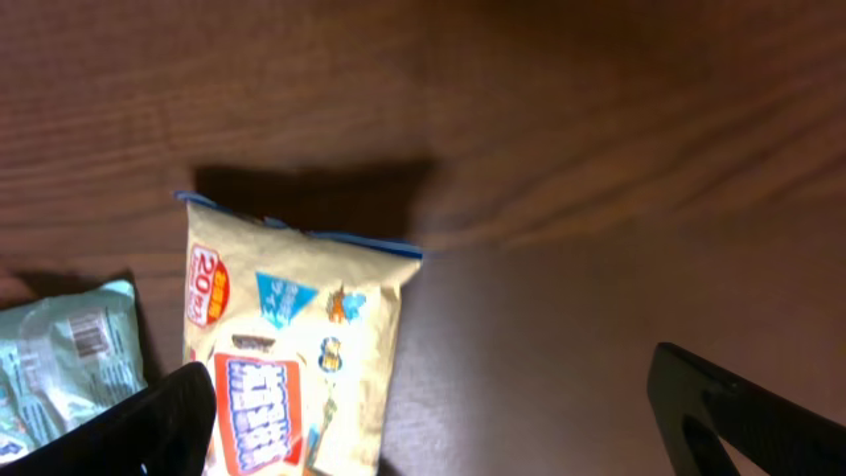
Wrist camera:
how far ahead along the gripper direction is the teal packet
Measure in mm. 111 millimetres.
Find the left/right offset of the teal packet relative to the tips of the gripper. Measure in mm. Left by 187 millimetres.
